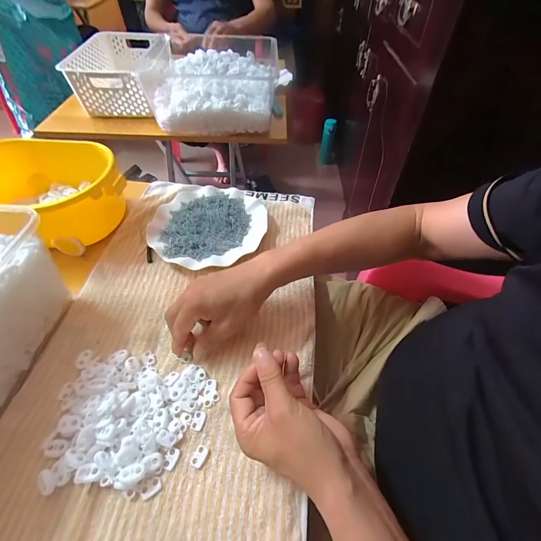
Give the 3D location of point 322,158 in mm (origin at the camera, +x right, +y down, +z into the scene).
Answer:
(269, -576, 1457)

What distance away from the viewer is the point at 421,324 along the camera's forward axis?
420mm

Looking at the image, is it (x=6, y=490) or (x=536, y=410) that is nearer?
(x=536, y=410)

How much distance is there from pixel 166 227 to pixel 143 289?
11.3cm

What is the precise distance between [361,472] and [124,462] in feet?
0.72

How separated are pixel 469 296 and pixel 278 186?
3.723 ft

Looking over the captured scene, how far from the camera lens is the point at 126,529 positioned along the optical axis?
0.29m

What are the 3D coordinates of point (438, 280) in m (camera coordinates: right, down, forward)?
(0.284, 0.015, 0.481)

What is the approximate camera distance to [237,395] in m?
0.30

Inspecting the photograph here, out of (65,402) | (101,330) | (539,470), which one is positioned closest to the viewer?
(539,470)

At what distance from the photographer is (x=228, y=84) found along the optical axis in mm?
673

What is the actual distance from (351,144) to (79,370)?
1.44 metres

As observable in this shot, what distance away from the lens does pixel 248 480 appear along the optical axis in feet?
1.00

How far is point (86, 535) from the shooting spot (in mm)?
288

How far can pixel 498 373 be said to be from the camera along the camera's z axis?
25.6 cm

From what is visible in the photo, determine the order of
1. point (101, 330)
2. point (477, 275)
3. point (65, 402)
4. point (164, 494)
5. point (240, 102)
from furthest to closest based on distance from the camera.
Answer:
point (240, 102), point (477, 275), point (101, 330), point (65, 402), point (164, 494)

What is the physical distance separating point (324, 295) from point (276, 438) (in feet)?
0.90

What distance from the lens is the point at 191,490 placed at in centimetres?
30.2

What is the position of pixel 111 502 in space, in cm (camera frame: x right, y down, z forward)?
(-14.4, 21.1, 30.0)

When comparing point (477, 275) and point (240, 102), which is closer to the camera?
point (477, 275)

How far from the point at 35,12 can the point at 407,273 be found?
1.68m

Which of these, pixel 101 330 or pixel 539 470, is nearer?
pixel 539 470

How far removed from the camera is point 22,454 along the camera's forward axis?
322 mm
